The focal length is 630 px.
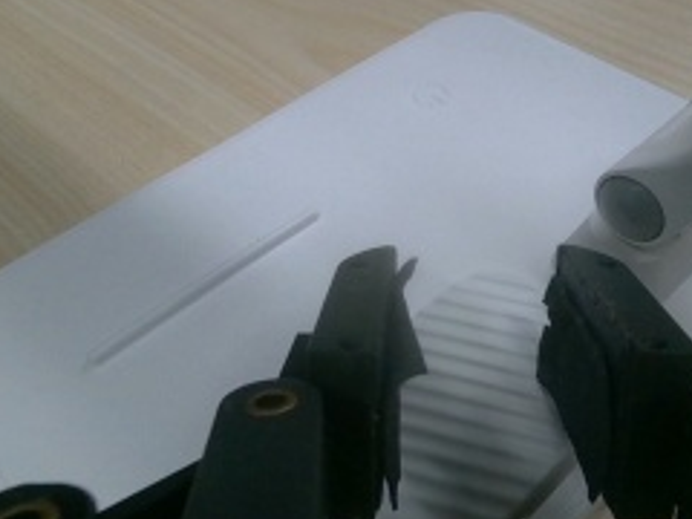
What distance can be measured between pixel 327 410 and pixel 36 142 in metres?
0.16

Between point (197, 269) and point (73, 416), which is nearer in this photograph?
point (73, 416)

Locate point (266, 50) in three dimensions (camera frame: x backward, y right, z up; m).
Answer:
(-0.212, -0.026, 0.069)

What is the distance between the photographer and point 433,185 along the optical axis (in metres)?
0.14

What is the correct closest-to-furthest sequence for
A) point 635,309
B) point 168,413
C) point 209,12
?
point 635,309, point 168,413, point 209,12

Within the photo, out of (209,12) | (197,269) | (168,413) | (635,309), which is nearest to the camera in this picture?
(635,309)

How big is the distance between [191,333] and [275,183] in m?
0.05

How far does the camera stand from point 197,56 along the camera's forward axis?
0.21 meters

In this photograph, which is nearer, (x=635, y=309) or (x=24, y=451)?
(x=635, y=309)

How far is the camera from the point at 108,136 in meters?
0.19

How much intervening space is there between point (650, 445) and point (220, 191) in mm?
118

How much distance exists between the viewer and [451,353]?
9.9cm

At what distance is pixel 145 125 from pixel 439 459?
146 mm

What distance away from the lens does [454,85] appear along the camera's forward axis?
16.9 cm

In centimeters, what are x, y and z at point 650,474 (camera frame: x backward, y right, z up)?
(-7.0, 3.6, -2.5)

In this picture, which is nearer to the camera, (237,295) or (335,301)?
(335,301)

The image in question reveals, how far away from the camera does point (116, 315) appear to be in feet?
0.43

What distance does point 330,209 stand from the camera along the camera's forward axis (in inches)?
5.59

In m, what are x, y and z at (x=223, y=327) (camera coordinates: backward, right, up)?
(-0.122, -0.023, -0.013)

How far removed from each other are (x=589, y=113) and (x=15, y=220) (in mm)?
153

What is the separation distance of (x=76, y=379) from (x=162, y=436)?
2.6 centimetres

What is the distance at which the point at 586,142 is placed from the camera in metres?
0.14

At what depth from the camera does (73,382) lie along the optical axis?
120 millimetres
